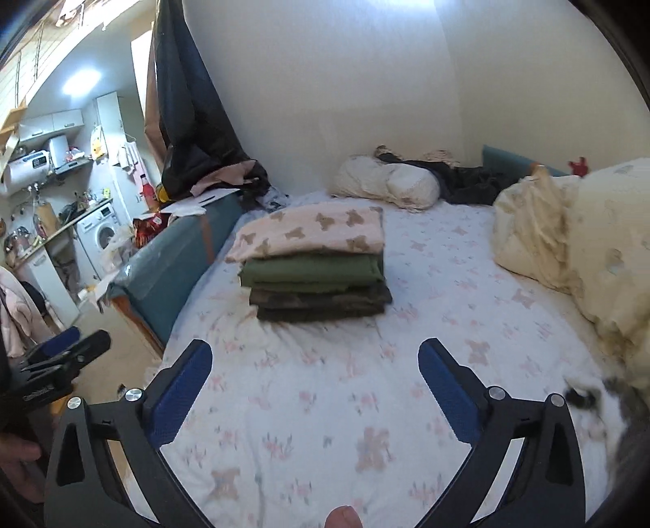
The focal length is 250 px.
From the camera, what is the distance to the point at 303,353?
18.88 inches

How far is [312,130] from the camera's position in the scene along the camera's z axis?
130.6 centimetres

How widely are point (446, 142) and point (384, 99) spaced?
19.58 inches

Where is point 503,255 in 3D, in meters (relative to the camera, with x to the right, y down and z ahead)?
(0.509, -0.041, 0.537)

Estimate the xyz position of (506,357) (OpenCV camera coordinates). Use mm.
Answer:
(358, 164, 346)

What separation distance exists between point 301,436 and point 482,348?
1.195 ft

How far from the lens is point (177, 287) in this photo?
605mm

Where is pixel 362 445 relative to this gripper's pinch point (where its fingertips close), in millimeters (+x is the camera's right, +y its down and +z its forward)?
(70, 227, 174)

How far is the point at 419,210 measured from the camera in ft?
3.159

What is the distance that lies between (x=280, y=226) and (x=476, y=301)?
475mm

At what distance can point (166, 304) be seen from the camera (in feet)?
1.781

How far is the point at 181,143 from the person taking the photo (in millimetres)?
863

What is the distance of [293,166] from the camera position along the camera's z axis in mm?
1418

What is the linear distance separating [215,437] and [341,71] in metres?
1.672

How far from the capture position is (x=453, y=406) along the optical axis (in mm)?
70

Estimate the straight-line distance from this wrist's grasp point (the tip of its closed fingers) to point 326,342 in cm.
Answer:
38.0

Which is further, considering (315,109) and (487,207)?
(315,109)

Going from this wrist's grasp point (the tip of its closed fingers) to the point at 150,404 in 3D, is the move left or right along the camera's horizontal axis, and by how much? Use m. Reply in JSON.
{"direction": "left", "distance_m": 0.056}

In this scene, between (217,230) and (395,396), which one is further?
(217,230)

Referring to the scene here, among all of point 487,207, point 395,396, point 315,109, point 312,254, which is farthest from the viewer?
point 315,109

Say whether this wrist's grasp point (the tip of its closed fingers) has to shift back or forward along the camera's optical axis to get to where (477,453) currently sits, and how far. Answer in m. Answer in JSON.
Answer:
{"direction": "back", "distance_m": 0.088}

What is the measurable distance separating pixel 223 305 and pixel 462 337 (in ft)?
1.863

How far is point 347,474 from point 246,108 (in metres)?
1.615

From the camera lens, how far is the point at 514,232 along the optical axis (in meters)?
0.516

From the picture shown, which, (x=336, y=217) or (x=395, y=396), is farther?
(x=336, y=217)

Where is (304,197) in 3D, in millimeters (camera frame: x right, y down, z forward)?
(-63, -410, 1359)

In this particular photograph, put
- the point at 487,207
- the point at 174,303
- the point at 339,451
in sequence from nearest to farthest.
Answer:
the point at 339,451 < the point at 174,303 < the point at 487,207
